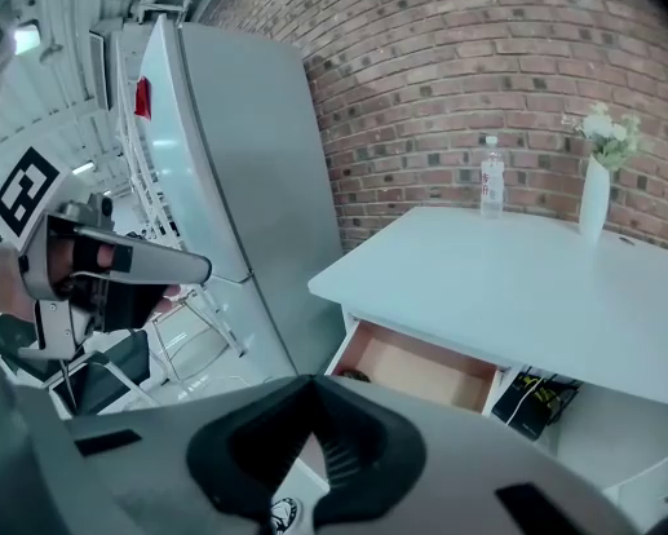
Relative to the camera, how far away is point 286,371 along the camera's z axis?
2.546 ft

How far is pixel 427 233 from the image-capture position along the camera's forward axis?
0.466 metres

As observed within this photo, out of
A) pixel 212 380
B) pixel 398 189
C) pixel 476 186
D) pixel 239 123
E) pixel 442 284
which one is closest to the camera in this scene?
pixel 442 284

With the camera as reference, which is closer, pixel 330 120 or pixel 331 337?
pixel 330 120

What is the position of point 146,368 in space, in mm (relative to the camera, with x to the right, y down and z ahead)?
(-776, 423, 550)

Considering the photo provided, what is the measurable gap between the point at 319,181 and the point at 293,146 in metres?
0.177

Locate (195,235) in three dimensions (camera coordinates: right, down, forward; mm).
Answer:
(-482, -116, 591)

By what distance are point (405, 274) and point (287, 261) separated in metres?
0.454

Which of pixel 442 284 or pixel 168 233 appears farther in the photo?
pixel 168 233

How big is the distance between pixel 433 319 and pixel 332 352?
2.951 feet

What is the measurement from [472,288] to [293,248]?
564 millimetres

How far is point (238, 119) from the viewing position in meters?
0.445

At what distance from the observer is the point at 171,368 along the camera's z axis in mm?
922

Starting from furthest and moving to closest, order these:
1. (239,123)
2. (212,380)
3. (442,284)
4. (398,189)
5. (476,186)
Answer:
(212,380), (398,189), (476,186), (239,123), (442,284)

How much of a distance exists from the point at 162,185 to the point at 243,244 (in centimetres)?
52.2

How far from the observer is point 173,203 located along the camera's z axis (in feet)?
1.957

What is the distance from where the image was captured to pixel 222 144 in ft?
1.400

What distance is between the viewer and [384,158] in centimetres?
69.3

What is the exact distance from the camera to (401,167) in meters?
0.676

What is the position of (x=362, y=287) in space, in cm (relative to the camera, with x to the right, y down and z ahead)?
(4.5, 3.2, 30.9)

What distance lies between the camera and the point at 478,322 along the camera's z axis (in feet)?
0.669

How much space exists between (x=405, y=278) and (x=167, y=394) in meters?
1.447

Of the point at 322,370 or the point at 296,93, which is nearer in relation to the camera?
the point at 296,93
